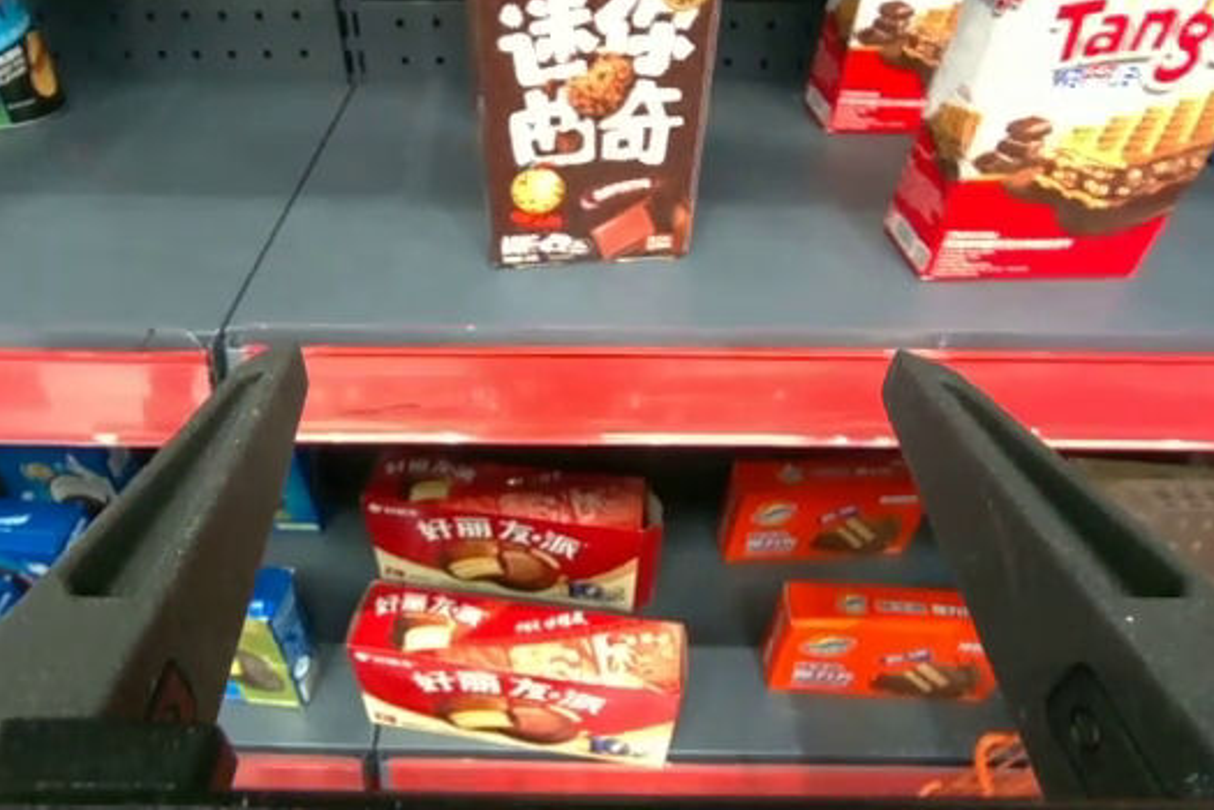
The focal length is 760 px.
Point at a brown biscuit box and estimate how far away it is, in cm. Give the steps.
Pixel: (593, 45)
Endpoints: (482, 121), (704, 121)
Size in the image = 704 - 482 = 222 px
Physical size ~ 8.9 cm
Depth = focal length * physical size / size in the image = 760 * 8.9 / 222 = 30.5 cm
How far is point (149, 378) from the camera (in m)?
0.304
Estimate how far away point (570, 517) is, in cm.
60.3
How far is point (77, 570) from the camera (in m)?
0.076
